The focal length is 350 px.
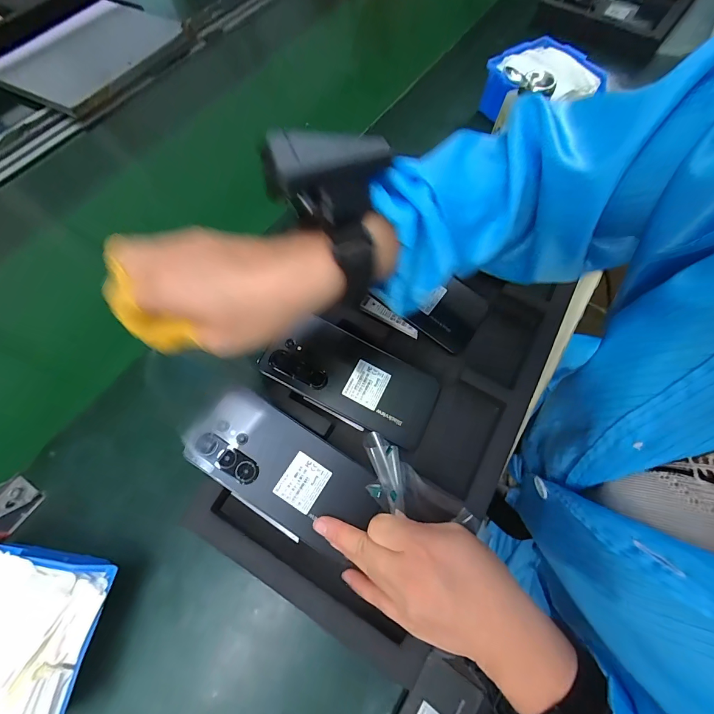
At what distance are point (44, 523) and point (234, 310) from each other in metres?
0.31

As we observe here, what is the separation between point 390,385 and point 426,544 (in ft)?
0.47

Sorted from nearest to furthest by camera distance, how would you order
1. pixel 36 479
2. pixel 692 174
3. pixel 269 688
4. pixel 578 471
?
1. pixel 692 174
2. pixel 578 471
3. pixel 269 688
4. pixel 36 479

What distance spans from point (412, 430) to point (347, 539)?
0.11 meters

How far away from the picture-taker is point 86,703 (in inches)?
10.95

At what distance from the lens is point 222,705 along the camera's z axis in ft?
0.89

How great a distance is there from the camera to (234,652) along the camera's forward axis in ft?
0.93

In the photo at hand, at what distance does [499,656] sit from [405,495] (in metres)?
0.12

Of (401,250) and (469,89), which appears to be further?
(469,89)

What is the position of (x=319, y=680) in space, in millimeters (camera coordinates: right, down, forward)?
(-30, 255, 278)

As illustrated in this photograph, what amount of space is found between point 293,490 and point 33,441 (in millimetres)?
1337

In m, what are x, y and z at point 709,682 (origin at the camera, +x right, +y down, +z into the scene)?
(0.158, 0.145, 0.157)

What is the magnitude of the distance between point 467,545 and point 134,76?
2.957 ft

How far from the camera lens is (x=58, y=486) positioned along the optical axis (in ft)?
1.11

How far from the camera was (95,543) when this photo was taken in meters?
0.32

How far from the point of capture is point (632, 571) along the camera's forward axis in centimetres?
17.9

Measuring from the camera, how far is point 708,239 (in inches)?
7.68

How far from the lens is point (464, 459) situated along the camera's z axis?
1.035 ft

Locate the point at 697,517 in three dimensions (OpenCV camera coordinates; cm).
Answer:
(16.5, 7.8, 17.0)

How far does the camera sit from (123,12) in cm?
74.7

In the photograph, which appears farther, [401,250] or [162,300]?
[401,250]

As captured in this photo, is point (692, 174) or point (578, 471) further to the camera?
point (578, 471)

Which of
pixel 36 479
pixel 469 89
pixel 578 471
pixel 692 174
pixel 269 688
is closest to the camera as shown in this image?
pixel 692 174
